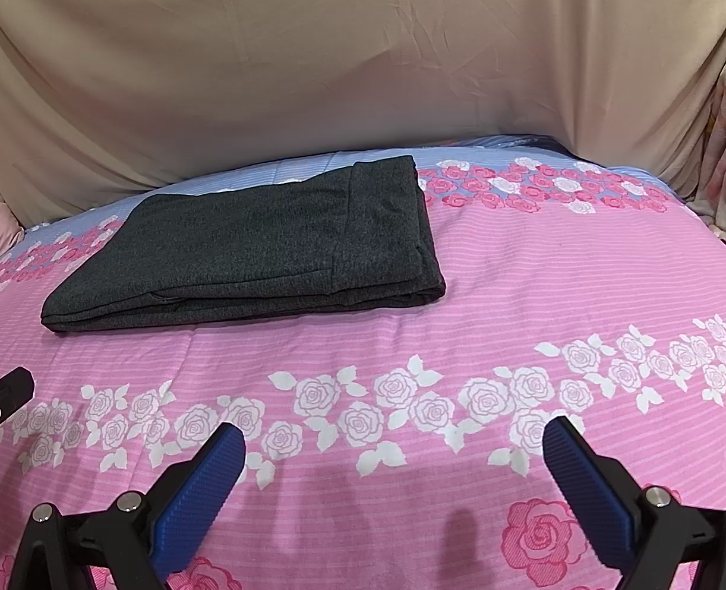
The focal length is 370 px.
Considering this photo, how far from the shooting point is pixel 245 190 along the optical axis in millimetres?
312

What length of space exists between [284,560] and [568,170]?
0.474 meters

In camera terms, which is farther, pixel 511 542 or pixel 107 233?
pixel 107 233

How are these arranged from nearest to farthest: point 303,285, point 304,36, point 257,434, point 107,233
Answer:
point 257,434
point 303,285
point 304,36
point 107,233

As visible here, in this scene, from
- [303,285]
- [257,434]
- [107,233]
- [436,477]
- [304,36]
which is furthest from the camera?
[107,233]

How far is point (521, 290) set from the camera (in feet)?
0.725

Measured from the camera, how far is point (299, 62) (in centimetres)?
33.6

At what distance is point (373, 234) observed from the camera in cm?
21.5

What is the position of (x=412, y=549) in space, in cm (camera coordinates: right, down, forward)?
(1.6, 9.1, 10.8)

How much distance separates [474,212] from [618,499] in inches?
11.22

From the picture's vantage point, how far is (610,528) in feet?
0.183

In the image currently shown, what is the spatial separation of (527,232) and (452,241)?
0.067 meters

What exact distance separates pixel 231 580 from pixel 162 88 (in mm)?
464

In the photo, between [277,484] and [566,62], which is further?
[566,62]

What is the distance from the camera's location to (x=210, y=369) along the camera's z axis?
18.9 centimetres

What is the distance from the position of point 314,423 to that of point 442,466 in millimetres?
60

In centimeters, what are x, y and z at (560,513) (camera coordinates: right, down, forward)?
(7.6, 8.5, 10.9)

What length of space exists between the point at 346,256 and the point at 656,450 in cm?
19.1

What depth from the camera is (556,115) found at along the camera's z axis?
0.396 metres

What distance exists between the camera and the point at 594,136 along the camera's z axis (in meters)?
0.385

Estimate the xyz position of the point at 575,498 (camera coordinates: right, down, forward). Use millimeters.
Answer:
(57, 55, 76)

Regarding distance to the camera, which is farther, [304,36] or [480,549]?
[304,36]

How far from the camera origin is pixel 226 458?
0.318 ft
